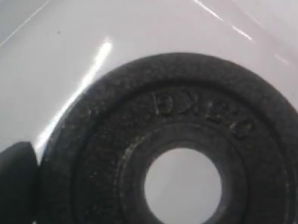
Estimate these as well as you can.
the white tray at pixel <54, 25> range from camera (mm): 220
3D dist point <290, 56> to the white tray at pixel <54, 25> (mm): 134
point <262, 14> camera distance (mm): 196
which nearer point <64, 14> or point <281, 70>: point <281, 70>
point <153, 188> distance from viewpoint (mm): 191
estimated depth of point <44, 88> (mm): 213
